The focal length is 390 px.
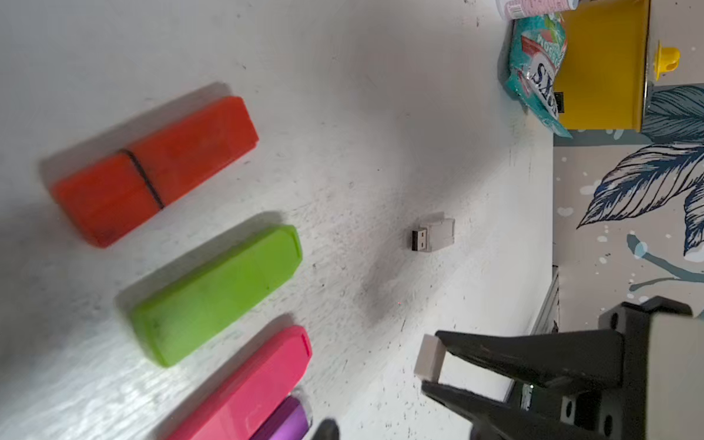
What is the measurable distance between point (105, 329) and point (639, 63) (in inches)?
21.30

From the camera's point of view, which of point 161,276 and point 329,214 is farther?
point 329,214

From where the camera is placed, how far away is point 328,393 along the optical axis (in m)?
0.19

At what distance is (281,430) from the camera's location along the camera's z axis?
0.508 feet

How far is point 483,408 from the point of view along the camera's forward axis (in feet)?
0.53

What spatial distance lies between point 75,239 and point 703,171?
73.5cm

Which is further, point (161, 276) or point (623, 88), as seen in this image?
point (623, 88)

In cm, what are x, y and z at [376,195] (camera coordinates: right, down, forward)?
(1.4, -1.2, 20.8)

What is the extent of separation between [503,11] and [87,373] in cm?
38.3

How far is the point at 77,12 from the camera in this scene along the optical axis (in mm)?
102

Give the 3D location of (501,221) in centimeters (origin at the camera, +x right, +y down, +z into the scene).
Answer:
(15.7, 0.1, 39.6)

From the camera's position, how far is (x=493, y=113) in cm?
35.3

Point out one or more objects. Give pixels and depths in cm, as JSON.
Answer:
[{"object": "small white usb drive", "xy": [432, 233], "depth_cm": 24.7}]

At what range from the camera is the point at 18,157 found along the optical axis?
96 millimetres

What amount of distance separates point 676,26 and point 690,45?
33 mm

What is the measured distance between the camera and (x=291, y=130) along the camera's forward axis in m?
0.16

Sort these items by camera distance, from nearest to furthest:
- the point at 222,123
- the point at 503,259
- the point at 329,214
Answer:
1. the point at 222,123
2. the point at 329,214
3. the point at 503,259

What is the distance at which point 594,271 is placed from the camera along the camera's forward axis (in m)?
0.68
